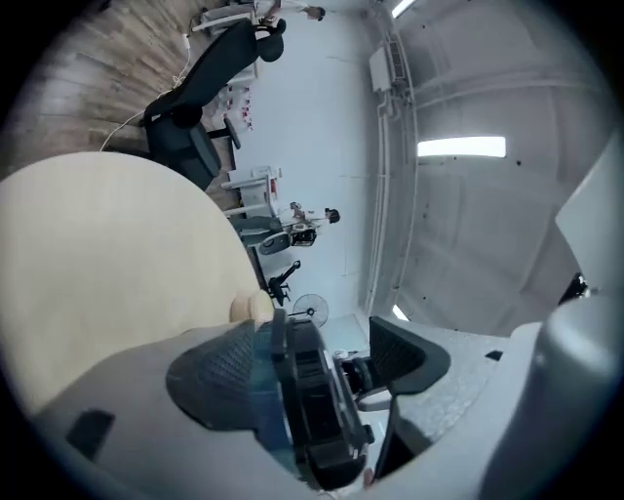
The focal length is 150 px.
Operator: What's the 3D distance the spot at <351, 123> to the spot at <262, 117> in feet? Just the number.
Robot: 6
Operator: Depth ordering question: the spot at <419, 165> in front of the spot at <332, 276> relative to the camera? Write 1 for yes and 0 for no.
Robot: 1
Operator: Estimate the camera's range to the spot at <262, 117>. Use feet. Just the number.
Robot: 7
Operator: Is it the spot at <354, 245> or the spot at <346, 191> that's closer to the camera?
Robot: spot at <346, 191>
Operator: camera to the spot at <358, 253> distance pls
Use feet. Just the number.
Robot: 12
